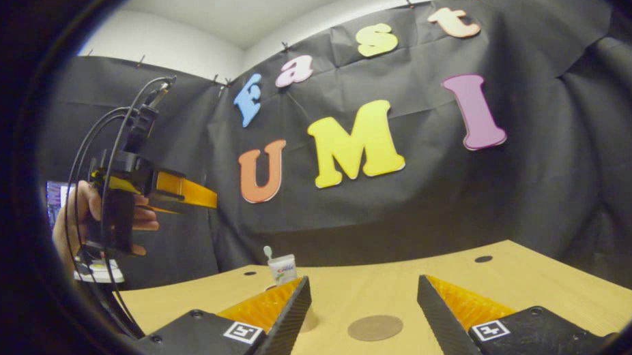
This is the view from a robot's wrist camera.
sensor-to-round brown coaster @ (375, 328) distance ... 27.3 cm.
farther target (the surface at (334, 142), the surface at (280, 172)) ... The surface at (280, 172).
more distant of the surface at (288, 291) / the surface at (268, 202) ... The surface at (268, 202).
farther from camera (the surface at (370, 165) vs the surface at (197, 247)) ... The surface at (197, 247).
the round brown coaster @ (375, 328) / the surface at (197, 247) distance ... 122.3 cm.
the surface at (280, 172) to the surface at (334, 142) straight line ... 30.3 cm.
camera depth of the surface at (294, 95) ... 108.4 cm.
est. distance the surface at (288, 291) to the surface at (268, 202) ... 89.7 cm.
